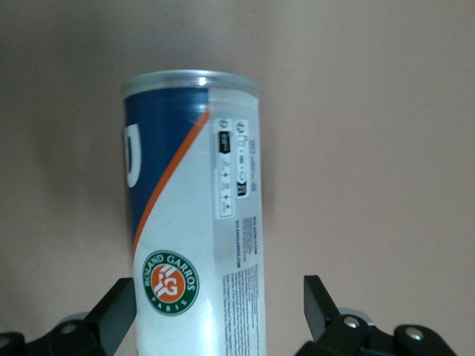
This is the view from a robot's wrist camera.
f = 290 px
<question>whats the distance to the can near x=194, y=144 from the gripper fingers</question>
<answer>That's about 82mm.</answer>
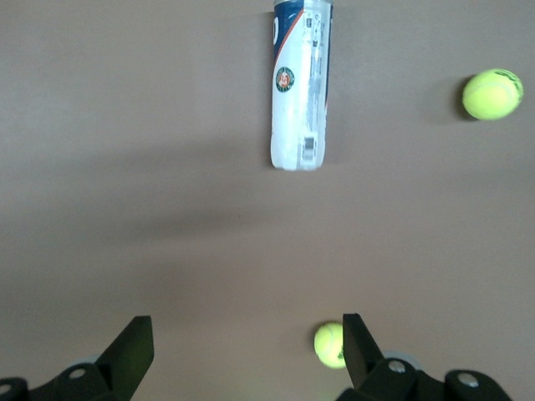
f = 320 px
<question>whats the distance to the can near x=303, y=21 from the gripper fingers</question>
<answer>That's about 349mm.</answer>
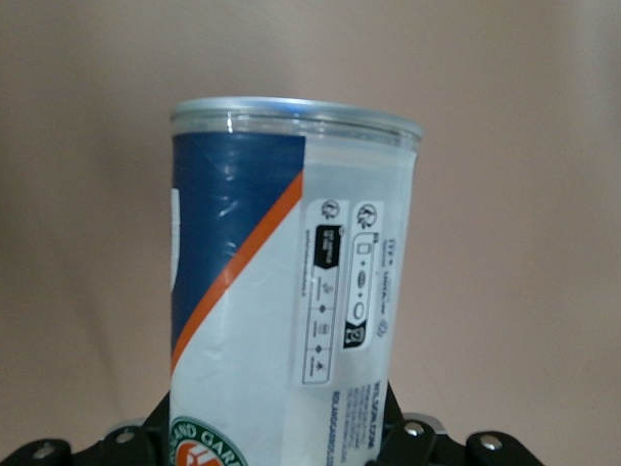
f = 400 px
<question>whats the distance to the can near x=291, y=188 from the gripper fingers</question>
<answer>That's about 103mm.</answer>
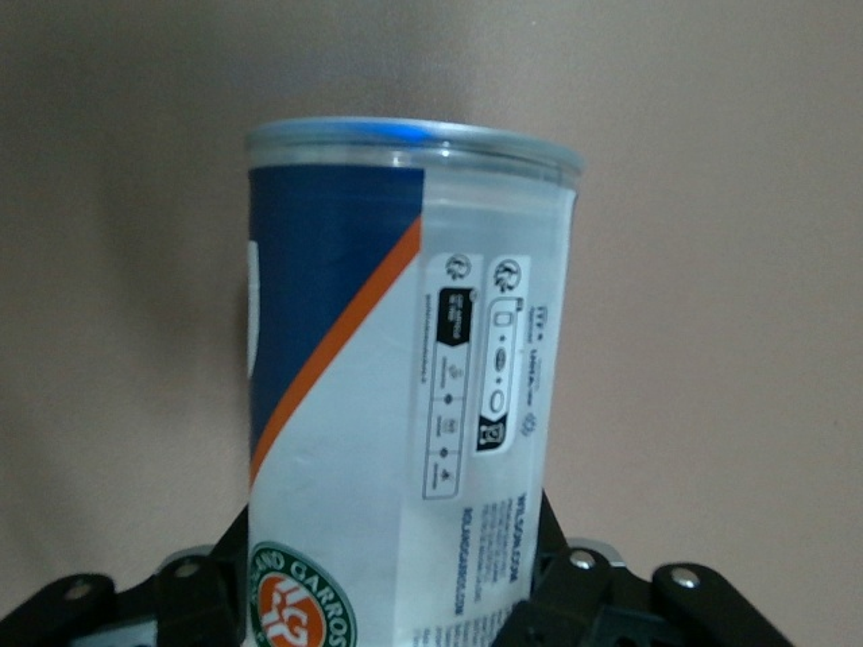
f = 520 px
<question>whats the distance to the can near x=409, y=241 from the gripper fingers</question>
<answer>That's about 102mm.</answer>
